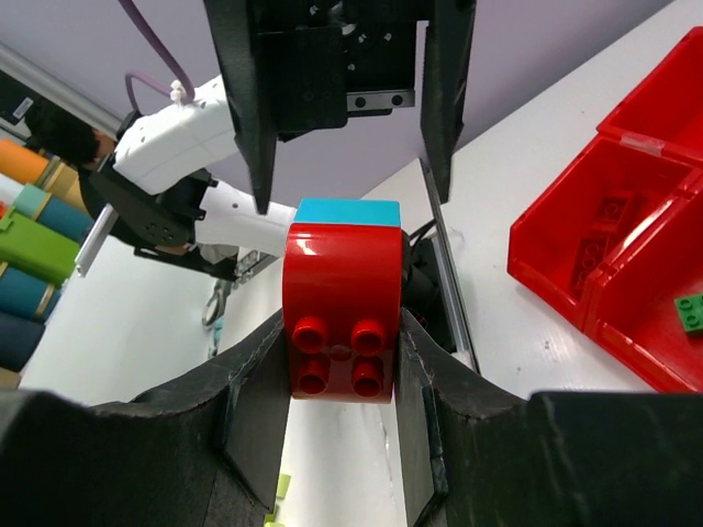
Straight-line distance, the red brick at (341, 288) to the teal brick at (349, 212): one inch.
